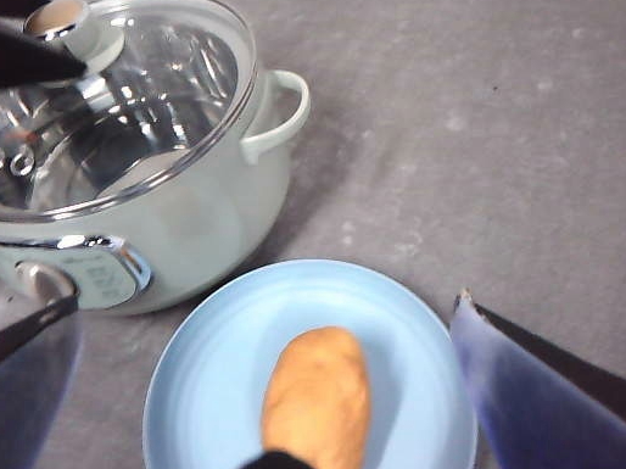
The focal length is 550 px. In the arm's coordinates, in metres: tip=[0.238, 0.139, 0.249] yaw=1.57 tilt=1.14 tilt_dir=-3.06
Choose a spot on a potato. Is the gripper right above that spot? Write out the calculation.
Potato: pixel (317, 402)
Where the gripper would land: below the picture
Gap right in the picture ≈ -0.001 m
Gap up in the picture ≈ 0.054 m
Picture right, in the arm's axes = (cos(yaw), sin(yaw)) = (cos(1.57), sin(1.57)) = (0.001, 1.000)
Picture up, in the arm's axes = (-sin(yaw), cos(yaw)) = (-1.000, 0.001)
Move = gap right * picture right + gap up * picture up = -0.001 * (0.001, 1.000) + 0.054 * (-1.000, 0.001) = (-0.054, -0.001) m
New position = tip + move = (0.238, 0.139) + (-0.054, -0.001) = (0.184, 0.138) m
Distance to move = sqrt((-0.054)^2 + (-0.001)^2) = 0.054 m
Lined up (within 0.02 m)? 0.054 >= 0.02, so no
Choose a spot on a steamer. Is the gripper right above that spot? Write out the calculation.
Steamer: pixel (222, 207)
Where the gripper would land: below the picture
Gap right in the picture ≈ -0.054 m
Gap up in the picture ≈ 0.176 m
Picture right, in the arm's axes = (cos(yaw), sin(yaw)) = (cos(1.57), sin(1.57)) = (0.001, 1.000)
Picture up, in the arm's axes = (-sin(yaw), cos(yaw)) = (-1.000, 0.001)
Move = gap right * picture right + gap up * picture up = -0.054 * (0.001, 1.000) + 0.176 * (-1.000, 0.001) = (-0.176, -0.054) m
New position = tip + move = (0.238, 0.139) + (-0.176, -0.054) = (0.062, 0.085) m
Distance to move = sqrt((-0.176)^2 + (-0.054)^2) = 0.184 m
Lined up (within 0.02 m)? 0.184 >= 0.02, so no
